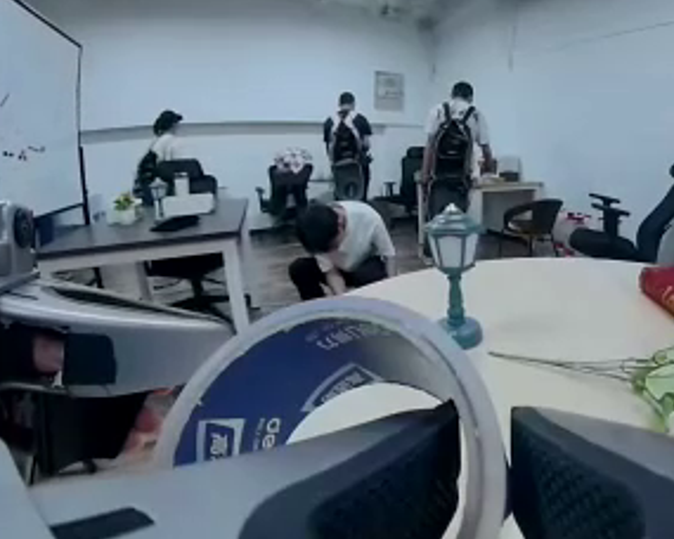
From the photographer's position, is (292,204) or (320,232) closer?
(320,232)

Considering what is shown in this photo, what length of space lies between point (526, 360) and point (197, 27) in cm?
502.7

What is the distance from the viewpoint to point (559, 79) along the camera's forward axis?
272.0cm

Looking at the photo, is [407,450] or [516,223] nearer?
[407,450]

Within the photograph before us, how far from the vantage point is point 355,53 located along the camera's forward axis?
4.52 meters

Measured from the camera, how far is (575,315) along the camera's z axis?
486 mm

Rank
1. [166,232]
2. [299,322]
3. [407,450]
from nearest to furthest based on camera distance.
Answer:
[407,450] < [299,322] < [166,232]

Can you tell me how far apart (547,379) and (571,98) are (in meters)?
3.45

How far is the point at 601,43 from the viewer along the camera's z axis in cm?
217.0

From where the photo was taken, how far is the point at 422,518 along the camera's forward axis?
0.289ft

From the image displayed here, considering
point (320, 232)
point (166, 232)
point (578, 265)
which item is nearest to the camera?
point (578, 265)

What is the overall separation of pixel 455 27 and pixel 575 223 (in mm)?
3596

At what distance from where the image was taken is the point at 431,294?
66.8cm

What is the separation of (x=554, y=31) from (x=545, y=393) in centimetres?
390.8

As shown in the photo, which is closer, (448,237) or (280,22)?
(448,237)

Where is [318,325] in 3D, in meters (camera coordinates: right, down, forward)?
(-0.006, 0.018, 0.122)

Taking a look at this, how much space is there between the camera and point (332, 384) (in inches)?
5.22

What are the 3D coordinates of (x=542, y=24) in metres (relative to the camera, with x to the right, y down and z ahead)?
(1.955, -2.614, 2.793)

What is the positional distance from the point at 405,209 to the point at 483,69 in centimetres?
212.0

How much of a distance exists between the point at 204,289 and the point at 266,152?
2.43 meters

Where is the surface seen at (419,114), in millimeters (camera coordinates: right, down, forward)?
(1134, -2343, 5037)

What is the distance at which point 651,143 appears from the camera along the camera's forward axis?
1925mm

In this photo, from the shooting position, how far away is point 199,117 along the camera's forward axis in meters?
4.25
